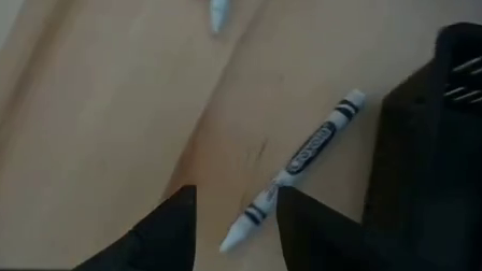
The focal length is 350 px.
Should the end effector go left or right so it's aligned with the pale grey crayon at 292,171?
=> Right
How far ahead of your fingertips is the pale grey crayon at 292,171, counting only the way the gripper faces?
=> 4.1 centimetres
